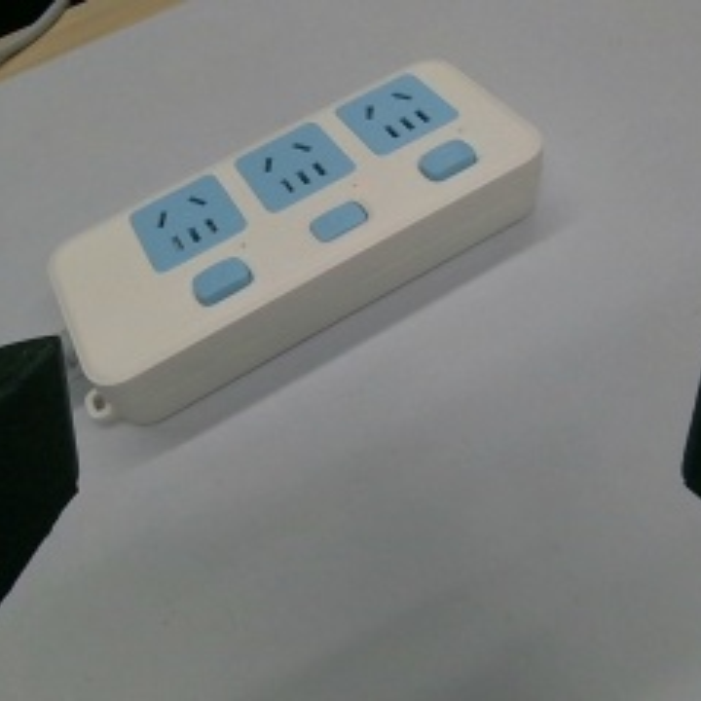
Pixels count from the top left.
Query: Roughly how long would you say the strip at x=299, y=238 is? Answer in cm.
Result: 16.3
Query: What's the distance from my viewpoint to the strip at x=299, y=238? Answer in cm.
Result: 20.2
